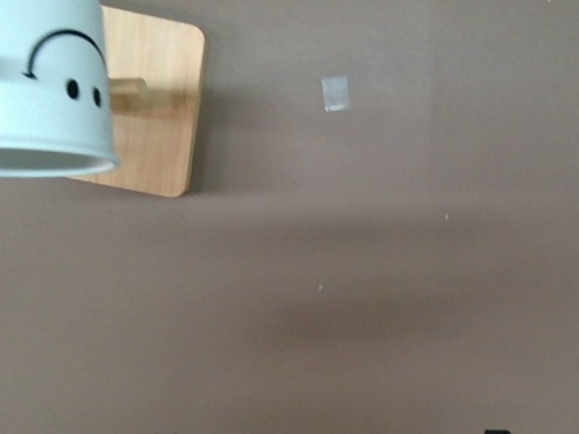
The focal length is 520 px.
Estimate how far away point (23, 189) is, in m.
0.503
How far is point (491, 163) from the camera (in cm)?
51.0
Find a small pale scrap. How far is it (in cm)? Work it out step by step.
Position in the image: (334, 87)
Endpoints: (336, 76), (336, 111)
Apparent size = 111 - 76 = 35 px
True size: about 3.2 cm
Distance = focal length * true size / apparent size = 520 * 3.2 / 35 = 47.5 cm
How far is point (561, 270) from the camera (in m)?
0.536
